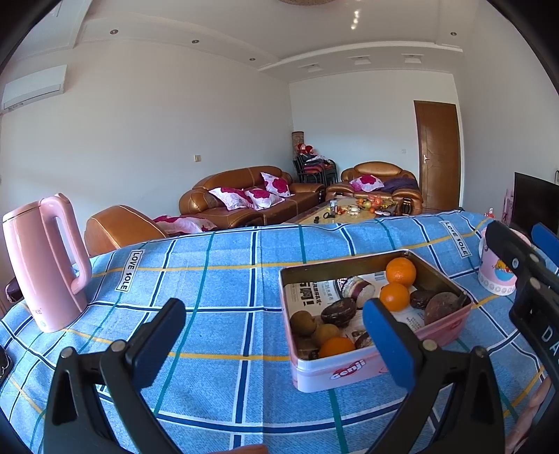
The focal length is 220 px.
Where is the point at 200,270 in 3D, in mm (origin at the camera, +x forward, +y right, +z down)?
(328, -117, 50)

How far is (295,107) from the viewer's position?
13.126 feet

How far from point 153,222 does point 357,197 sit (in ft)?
8.517

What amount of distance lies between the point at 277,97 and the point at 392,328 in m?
4.590

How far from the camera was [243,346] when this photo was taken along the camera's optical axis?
0.678 ft

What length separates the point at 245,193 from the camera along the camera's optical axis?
251.2 cm

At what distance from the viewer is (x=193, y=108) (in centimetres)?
229.9

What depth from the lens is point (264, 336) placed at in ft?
0.727

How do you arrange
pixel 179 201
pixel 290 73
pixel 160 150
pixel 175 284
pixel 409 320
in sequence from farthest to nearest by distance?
pixel 290 73 → pixel 179 201 → pixel 160 150 → pixel 175 284 → pixel 409 320

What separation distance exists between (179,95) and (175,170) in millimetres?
1025

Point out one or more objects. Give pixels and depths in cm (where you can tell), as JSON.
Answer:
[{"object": "pink tin", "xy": [335, 375], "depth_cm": 13.9}, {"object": "blue checked cloth", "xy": [217, 279], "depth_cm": 31.4}, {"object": "pink kettle", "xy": [42, 262]}]

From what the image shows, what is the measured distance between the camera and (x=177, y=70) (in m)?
1.923

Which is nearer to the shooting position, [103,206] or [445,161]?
[103,206]

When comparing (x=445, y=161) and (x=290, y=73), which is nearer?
(x=445, y=161)

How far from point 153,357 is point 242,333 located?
0.572 feet

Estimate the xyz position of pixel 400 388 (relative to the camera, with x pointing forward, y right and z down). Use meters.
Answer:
(0.128, 0.112, 0.132)

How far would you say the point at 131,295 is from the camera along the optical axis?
291 millimetres

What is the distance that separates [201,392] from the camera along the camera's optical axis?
5.91 inches
